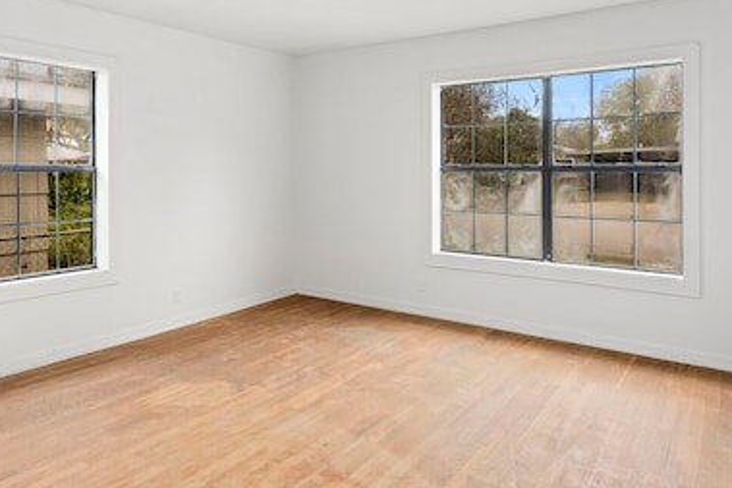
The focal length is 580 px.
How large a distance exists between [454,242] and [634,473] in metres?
2.92

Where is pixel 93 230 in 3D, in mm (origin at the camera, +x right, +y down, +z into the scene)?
(-2151, -104, 4357)

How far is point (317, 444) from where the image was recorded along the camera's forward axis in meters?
3.05

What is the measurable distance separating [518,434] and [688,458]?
2.48 ft

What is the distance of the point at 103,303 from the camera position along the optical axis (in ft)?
14.3

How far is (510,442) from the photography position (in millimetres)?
3201

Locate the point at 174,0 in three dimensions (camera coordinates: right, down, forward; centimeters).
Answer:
(-138, -176, 394)

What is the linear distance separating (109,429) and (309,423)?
1.08 metres

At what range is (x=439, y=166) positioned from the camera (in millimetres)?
5532

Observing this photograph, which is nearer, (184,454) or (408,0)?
(184,454)

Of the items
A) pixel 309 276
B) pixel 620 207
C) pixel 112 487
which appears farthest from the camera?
pixel 309 276

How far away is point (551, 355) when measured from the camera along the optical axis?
15.1ft

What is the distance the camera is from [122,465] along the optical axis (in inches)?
107

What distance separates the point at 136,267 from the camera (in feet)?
15.1

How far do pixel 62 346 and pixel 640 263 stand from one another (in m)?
4.49

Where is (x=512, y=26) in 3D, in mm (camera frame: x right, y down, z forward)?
(1202, -1834, 4934)

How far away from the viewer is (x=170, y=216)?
16.0ft

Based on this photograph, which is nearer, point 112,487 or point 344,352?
point 112,487

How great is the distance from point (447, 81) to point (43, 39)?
337 cm

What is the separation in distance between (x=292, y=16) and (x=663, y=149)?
304 cm

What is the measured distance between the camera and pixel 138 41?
14.5 feet

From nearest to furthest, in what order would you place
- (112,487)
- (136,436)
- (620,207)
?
(112,487)
(136,436)
(620,207)
